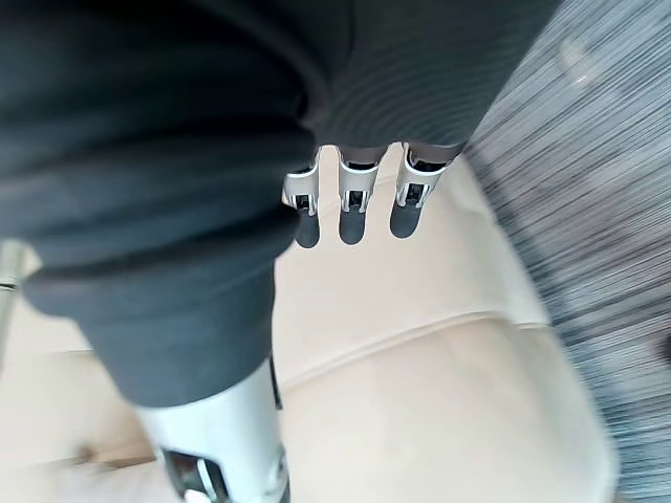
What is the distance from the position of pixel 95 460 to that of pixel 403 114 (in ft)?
2.552

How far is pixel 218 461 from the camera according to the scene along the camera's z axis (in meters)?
0.072

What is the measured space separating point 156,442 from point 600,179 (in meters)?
0.702

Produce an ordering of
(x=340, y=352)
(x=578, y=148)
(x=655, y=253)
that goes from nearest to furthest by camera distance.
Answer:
1. (x=340, y=352)
2. (x=655, y=253)
3. (x=578, y=148)

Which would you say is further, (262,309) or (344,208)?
(344,208)

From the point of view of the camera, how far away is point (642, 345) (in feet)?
1.522

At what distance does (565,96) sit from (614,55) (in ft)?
0.301

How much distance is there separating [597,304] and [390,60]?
24.93 inches

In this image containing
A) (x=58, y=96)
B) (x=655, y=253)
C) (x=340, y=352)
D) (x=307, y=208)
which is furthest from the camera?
(x=655, y=253)

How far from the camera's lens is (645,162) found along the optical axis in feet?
1.607

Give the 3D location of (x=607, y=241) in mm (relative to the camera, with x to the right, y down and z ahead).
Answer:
(456, -40, 512)

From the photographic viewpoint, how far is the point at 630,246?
0.491 metres

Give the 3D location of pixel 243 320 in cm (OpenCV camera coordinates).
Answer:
(-1.6, 1.1, 6.2)

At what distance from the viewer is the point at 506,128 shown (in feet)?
2.126

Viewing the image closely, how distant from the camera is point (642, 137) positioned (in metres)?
0.497

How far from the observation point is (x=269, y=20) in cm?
4.2

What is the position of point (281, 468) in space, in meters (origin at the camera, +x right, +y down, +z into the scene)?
(-0.013, 0.056, 0.087)

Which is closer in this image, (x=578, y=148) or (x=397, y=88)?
(x=397, y=88)

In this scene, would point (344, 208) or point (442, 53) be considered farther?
point (344, 208)

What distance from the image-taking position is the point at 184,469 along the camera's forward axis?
0.239 feet

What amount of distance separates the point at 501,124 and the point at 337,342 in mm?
598

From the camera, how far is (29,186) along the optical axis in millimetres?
42

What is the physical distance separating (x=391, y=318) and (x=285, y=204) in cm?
31.0
